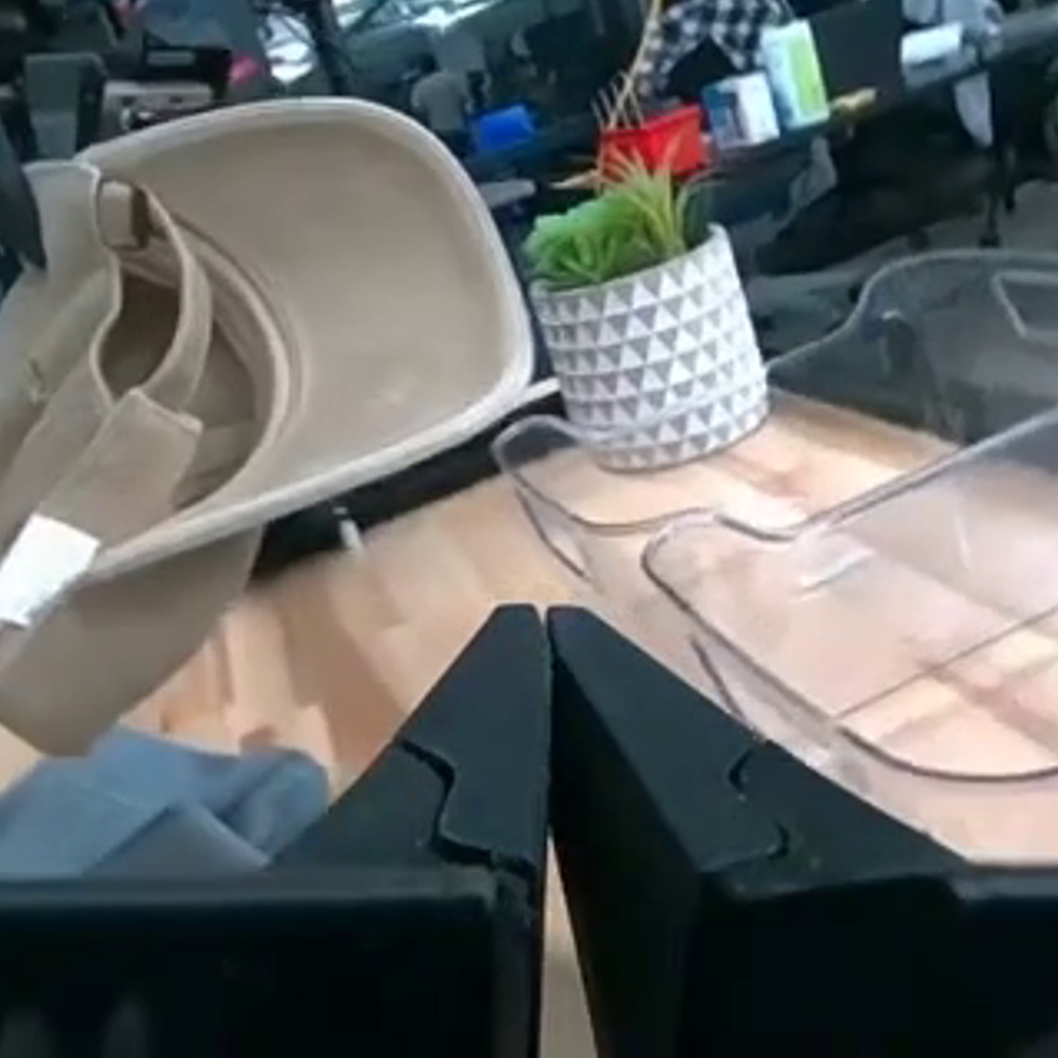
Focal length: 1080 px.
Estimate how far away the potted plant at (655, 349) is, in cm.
68.9
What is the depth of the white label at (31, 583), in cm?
29.8
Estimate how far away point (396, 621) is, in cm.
60.7
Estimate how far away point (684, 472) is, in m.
0.670
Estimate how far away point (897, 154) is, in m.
3.420
